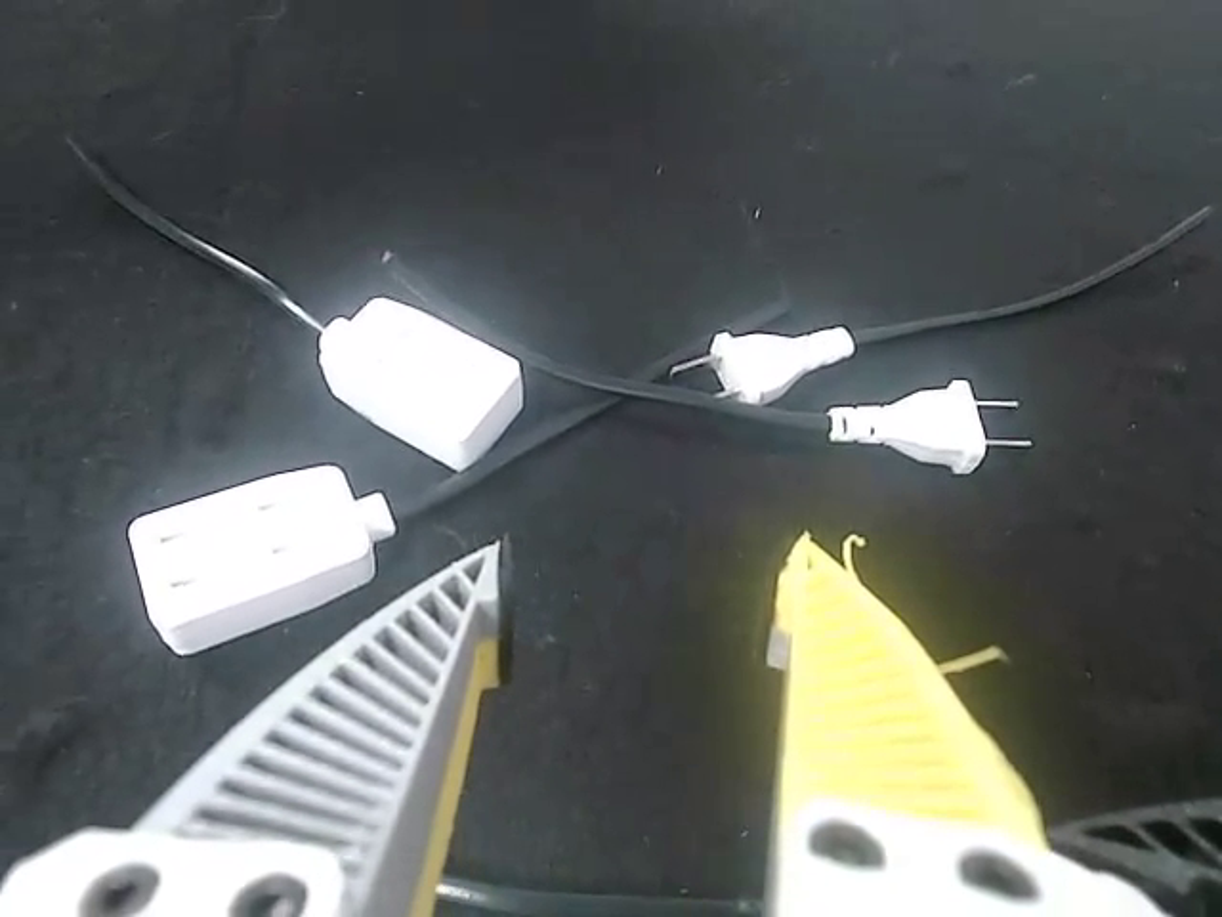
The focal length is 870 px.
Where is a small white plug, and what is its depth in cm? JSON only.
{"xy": [930, 425], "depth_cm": 22.6}
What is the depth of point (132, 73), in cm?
30.4
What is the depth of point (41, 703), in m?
0.19
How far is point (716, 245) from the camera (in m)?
0.27
